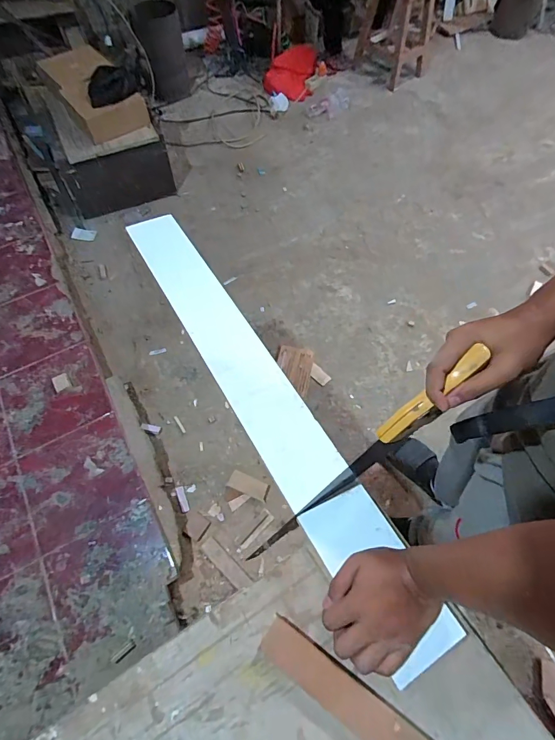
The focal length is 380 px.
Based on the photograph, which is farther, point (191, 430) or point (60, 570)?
point (191, 430)

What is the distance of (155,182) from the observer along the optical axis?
1.773 meters

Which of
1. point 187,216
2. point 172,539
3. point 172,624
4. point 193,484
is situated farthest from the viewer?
point 187,216

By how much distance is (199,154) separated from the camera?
199.0 centimetres

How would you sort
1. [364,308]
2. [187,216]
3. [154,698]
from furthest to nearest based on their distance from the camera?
1. [187,216]
2. [364,308]
3. [154,698]

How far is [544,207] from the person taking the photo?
179.0cm

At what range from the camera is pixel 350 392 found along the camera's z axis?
4.461ft

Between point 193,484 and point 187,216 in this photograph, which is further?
point 187,216

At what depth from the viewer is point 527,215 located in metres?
1.773

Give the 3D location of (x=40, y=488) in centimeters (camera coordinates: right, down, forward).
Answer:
(-68.4, 34.3, 110.4)

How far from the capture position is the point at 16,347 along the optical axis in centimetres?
134.4

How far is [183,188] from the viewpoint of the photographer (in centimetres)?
186.7

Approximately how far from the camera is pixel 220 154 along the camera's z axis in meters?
1.993

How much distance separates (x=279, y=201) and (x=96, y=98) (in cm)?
83.8

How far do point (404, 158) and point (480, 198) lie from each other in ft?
1.461

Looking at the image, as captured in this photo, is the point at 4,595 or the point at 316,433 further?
the point at 4,595

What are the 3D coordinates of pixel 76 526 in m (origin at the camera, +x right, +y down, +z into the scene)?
(-0.554, 0.430, 1.052)

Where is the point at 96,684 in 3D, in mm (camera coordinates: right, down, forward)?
(-420, 730, 887)

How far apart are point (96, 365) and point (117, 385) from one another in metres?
0.103

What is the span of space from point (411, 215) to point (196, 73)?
161.9 cm

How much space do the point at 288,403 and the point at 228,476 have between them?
724 mm

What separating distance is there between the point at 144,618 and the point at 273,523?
1.343 feet

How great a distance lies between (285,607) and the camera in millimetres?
456
